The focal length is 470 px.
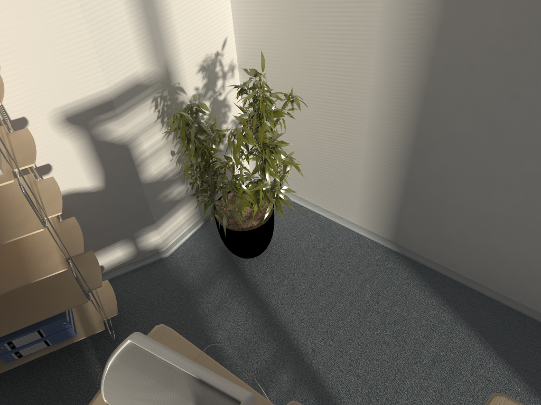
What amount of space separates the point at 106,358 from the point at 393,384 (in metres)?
1.38

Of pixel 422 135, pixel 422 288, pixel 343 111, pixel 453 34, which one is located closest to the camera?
pixel 453 34

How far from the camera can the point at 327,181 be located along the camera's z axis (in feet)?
8.91

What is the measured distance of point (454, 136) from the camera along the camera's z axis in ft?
6.61

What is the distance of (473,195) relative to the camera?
2146 millimetres

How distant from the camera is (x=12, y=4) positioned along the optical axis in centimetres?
161

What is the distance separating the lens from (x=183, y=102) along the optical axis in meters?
2.35

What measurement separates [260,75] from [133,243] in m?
1.18

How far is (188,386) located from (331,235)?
1630mm

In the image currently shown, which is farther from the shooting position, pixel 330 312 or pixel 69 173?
pixel 330 312

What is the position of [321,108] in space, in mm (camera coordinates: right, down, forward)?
(260, -479, 2394)

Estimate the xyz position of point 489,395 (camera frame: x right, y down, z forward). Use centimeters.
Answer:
(98, 86, 209)

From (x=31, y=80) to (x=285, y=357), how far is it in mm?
1638

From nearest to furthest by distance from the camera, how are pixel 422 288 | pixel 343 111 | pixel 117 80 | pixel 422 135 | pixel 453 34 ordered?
1. pixel 453 34
2. pixel 117 80
3. pixel 422 135
4. pixel 343 111
5. pixel 422 288

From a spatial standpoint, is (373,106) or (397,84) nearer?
(397,84)

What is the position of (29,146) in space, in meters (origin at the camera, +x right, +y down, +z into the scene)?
(-0.86, -0.20, 1.68)

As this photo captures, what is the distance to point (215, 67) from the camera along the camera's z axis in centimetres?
244

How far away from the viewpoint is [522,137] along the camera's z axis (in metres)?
1.83

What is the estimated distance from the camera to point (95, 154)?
83.7 inches

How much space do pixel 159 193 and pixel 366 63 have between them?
1.24 meters

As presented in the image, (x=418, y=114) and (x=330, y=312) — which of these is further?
(x=330, y=312)

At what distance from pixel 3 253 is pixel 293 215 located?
1580mm

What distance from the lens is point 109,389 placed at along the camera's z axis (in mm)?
1347
